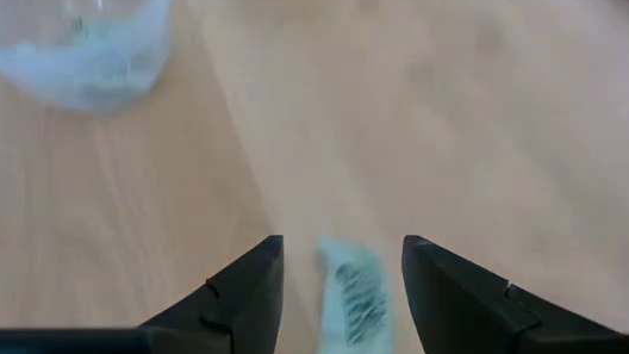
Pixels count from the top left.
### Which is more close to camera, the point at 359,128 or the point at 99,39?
the point at 99,39

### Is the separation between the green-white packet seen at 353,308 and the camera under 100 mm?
no

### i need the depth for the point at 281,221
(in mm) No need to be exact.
180 mm

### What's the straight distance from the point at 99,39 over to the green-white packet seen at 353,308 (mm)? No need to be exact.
156 mm

